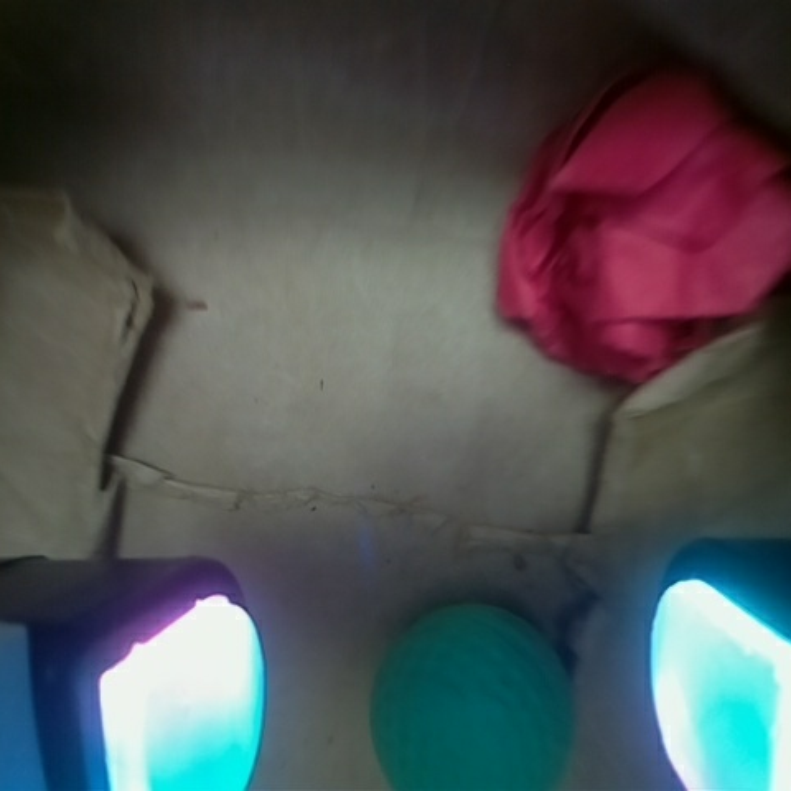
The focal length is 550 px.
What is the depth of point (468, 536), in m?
0.12
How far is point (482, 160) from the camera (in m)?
0.11
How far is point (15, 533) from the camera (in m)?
0.11
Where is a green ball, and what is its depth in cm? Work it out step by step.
Position in the image: (472, 701)
Endpoints: (373, 697), (571, 697)
Size in the image = 571 - 373 = 198 px
True size: about 3.6 cm
Distance from the camera = focal length * true size / size in the image = 550 * 3.6 / 198 = 10.0 cm
